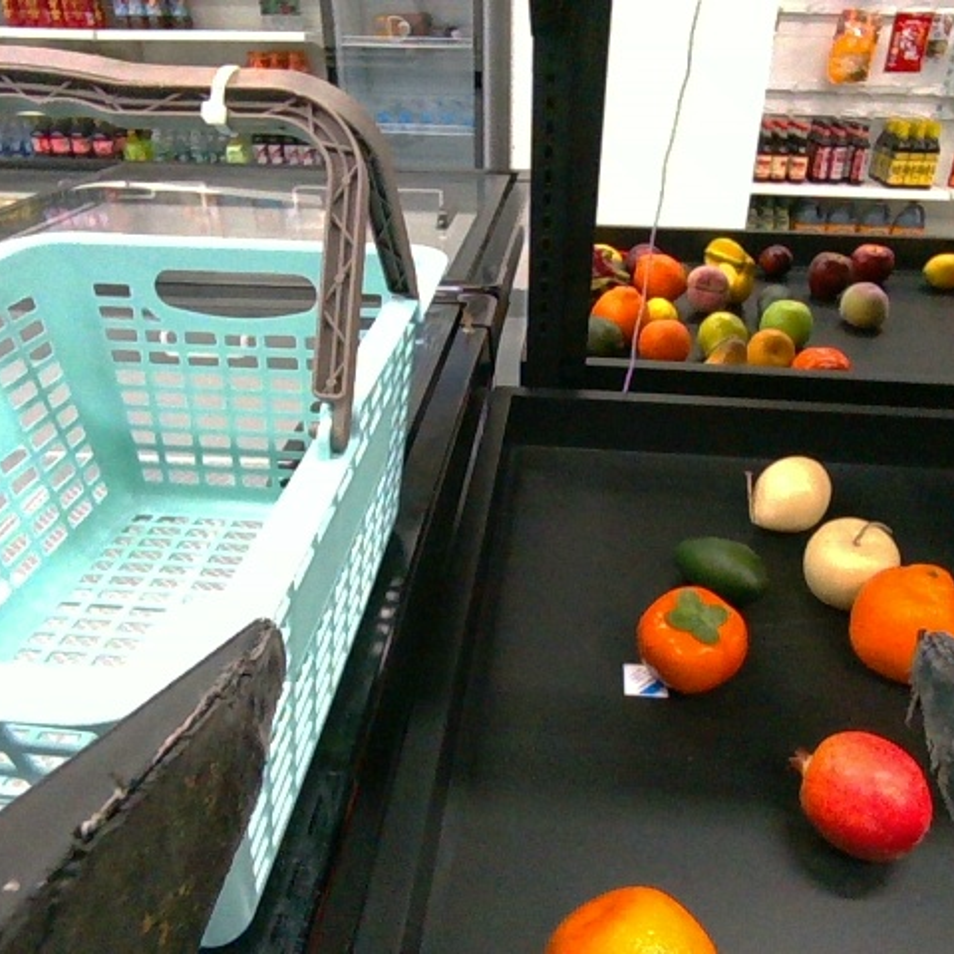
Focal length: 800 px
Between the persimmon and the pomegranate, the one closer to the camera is the pomegranate.
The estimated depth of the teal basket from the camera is 55.1 centimetres.
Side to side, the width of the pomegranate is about 7.9 centimetres.
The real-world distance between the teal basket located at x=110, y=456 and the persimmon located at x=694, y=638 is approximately 45.0 centimetres.
